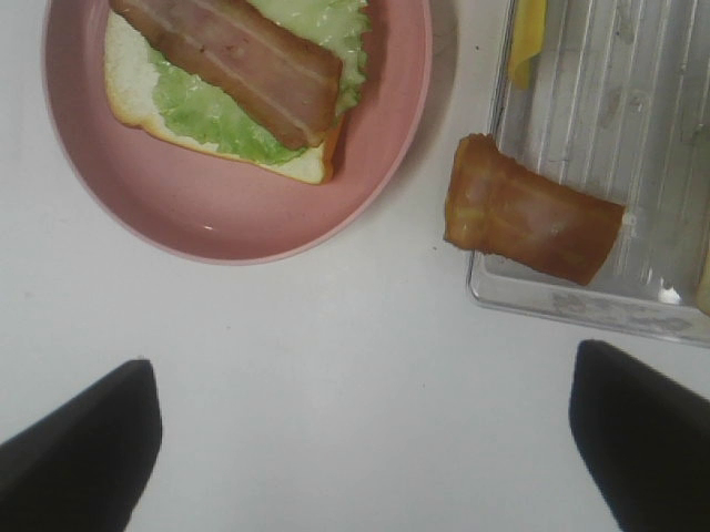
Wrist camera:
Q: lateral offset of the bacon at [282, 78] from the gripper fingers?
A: My estimate is 3.1 cm left.
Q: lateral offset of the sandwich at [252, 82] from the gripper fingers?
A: My estimate is 4.6 cm left.
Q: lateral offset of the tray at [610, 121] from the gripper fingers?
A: My estimate is 12.4 cm right.
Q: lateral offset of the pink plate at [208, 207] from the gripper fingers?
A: My estimate is 7.6 cm left.
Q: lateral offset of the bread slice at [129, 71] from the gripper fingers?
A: My estimate is 11.1 cm left.
